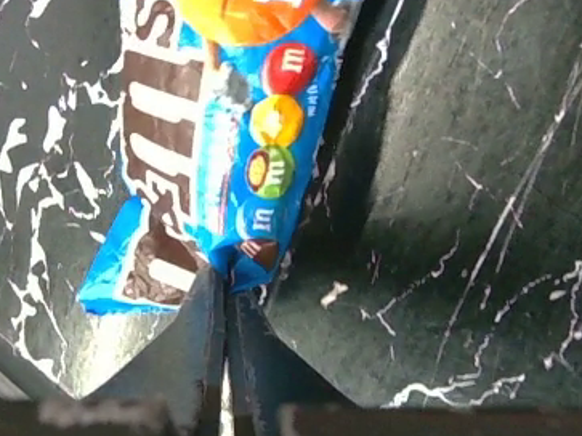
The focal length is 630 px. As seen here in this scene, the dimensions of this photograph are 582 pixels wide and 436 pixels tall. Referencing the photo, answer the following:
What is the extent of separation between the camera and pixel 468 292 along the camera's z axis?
13.7 cm

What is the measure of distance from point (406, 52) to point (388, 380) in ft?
0.247

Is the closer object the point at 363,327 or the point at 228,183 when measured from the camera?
the point at 228,183

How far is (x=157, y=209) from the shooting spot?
13.8 centimetres

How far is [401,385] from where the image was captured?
15.0cm

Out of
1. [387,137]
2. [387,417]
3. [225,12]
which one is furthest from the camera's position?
[387,137]

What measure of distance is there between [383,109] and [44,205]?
117 mm

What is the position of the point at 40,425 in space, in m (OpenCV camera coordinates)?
(-0.014, 0.011, 0.033)

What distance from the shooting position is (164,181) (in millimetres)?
133

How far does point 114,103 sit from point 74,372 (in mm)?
95

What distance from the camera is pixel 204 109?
12.2 centimetres

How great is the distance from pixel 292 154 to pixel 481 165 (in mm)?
38

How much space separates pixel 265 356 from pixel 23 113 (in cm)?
13.5

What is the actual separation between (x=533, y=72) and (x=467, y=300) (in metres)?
0.048

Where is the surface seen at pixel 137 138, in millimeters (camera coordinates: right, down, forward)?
(-33, -17, 134)

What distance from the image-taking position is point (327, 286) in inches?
6.03

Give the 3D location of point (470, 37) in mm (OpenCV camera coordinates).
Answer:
(35, -35, 125)

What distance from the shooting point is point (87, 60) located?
6.79 inches

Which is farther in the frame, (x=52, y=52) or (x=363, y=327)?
(x=52, y=52)

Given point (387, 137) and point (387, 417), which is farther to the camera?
point (387, 137)

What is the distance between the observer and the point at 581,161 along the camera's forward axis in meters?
0.121

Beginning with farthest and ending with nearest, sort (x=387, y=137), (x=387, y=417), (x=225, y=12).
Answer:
1. (x=387, y=137)
2. (x=225, y=12)
3. (x=387, y=417)

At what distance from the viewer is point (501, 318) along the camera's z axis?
13.5 centimetres
